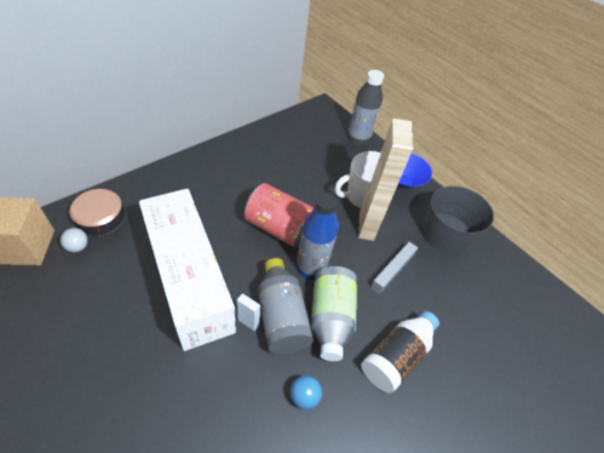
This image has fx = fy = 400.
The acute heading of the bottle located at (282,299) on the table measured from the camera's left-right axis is 77°.
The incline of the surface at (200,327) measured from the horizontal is 90°.
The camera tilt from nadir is 39°.
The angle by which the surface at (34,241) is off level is 90°.
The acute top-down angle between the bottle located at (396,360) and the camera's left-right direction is 46°.
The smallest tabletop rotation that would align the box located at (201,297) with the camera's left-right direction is 65°.
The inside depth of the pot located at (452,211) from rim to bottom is 6.5 centimeters.
